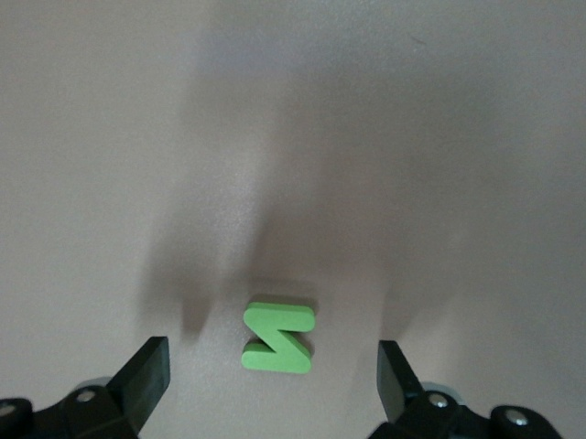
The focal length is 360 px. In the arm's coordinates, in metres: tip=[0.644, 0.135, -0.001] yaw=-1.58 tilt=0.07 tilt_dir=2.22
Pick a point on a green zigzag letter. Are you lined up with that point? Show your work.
Green zigzag letter: pixel (279, 337)
Spot straight below the gripper: (273, 357)
Offset right in the picture ≈ 0.003 m
Offset up in the picture ≈ 0.011 m
Picture right, in the arm's axes = (cos(yaw), sin(yaw)) = (cos(-1.58), sin(-1.58)) = (-0.009, -1.000)
Picture up, in the arm's axes = (-sin(yaw), cos(yaw)) = (1.000, -0.009)
Move = offset right × picture right + offset up × picture up = 0.003 × (-0.009, -1.000) + 0.011 × (1.000, -0.009) = (0.011, -0.003) m
Goal = tip + move = (0.644, 0.135) + (0.011, -0.003) = (0.655, 0.132) m
Distance to move = √(0.011² + (-0.003)²) = 0.011 m
Lined up (within 0.02 m)? 0.011 < 0.02, so yes
